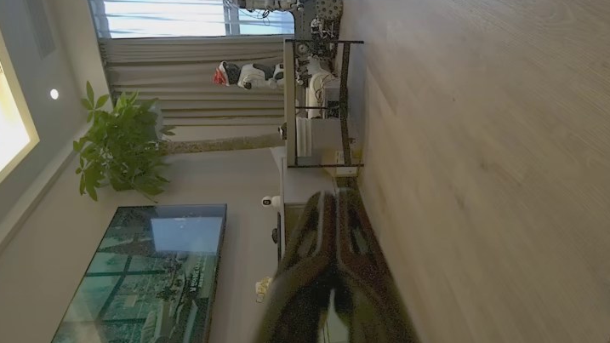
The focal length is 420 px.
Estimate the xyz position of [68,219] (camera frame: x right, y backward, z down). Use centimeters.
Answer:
(-174.3, -326.0, 34.5)

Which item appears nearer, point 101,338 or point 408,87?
point 408,87

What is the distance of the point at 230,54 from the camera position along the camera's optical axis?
12.188ft

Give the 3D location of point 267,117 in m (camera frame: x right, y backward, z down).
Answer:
(-0.343, -3.900, -0.504)

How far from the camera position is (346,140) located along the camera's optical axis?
2.505 m

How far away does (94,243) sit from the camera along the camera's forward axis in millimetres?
3033

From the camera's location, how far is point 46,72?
370.8 centimetres

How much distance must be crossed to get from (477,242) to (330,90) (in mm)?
2043

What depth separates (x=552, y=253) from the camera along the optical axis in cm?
77.8

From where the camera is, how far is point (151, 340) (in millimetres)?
2356

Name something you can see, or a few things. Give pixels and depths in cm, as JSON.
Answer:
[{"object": "television", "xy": [145, 288], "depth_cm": 261.7}, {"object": "plant", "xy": [120, 149], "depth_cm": 348.3}]

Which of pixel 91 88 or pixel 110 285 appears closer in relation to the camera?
pixel 110 285

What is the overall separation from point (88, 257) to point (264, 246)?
1.191 metres

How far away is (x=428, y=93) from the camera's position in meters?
1.391

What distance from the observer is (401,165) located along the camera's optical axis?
1.773 metres

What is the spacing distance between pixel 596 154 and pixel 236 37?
3.397 meters

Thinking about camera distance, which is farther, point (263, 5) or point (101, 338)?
point (263, 5)

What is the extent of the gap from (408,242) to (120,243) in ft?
6.728
